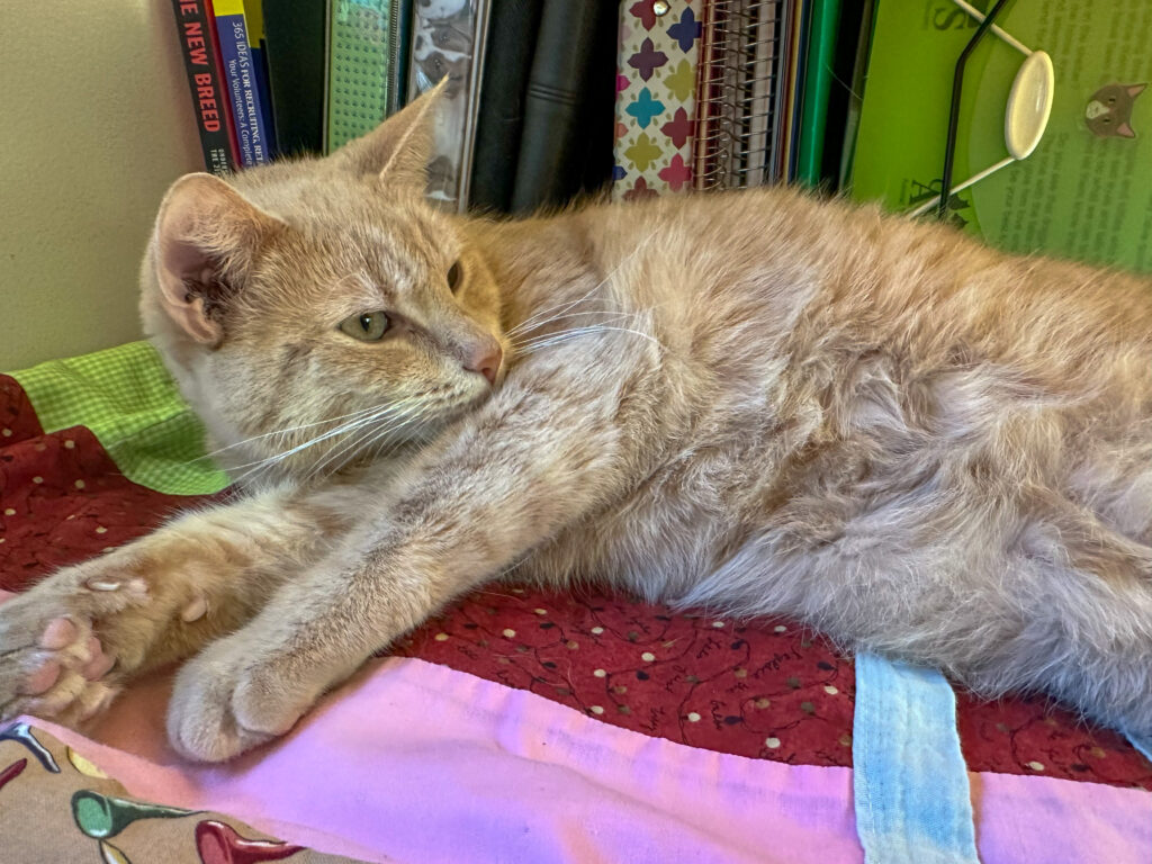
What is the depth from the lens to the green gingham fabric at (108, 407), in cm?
52.6
